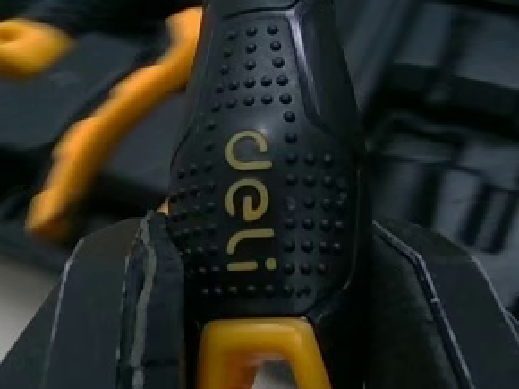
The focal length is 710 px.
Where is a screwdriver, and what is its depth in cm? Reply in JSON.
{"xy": [267, 176], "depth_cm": 8.3}
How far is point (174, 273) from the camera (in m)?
0.076
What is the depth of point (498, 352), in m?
0.063
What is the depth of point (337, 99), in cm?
8.5
